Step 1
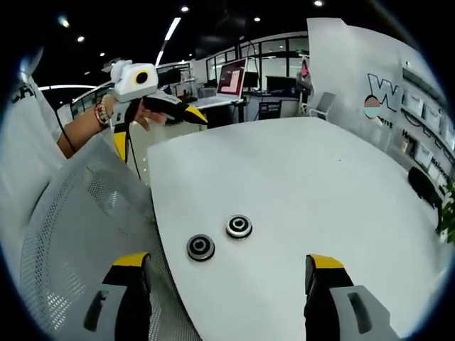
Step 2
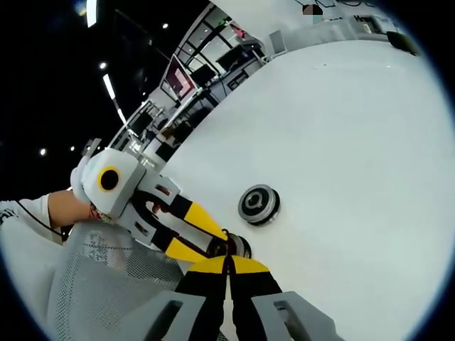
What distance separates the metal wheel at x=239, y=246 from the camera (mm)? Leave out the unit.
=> 130
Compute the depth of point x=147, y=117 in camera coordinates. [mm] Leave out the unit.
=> 2661
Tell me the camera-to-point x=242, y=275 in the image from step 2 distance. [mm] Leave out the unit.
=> 74
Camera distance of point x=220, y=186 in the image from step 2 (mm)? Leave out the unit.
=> 235
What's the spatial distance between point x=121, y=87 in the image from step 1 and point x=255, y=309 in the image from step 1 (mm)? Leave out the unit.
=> 381
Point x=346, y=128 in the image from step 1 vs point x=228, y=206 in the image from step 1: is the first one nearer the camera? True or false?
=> false
